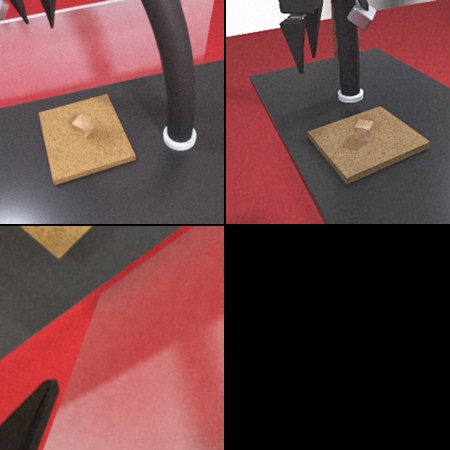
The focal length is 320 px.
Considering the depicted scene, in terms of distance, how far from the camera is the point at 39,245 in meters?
0.426

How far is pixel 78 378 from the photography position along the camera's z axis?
108.0cm

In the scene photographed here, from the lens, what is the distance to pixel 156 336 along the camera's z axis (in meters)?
0.884

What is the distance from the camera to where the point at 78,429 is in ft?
2.874
